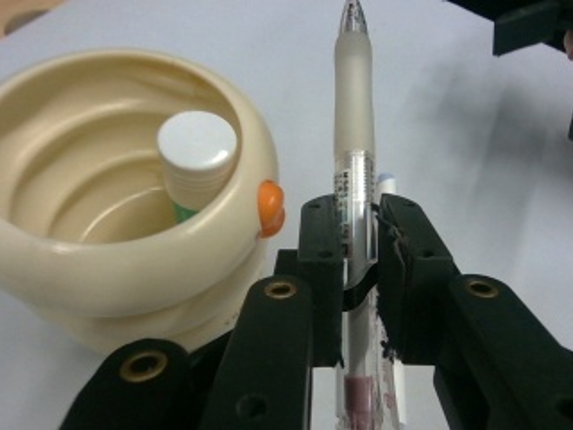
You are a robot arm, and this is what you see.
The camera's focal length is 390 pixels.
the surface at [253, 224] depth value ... 0.126 m
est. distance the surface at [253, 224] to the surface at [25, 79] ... 0.090 m
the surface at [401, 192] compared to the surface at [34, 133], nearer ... the surface at [34, 133]
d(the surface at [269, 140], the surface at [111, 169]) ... 0.096 m
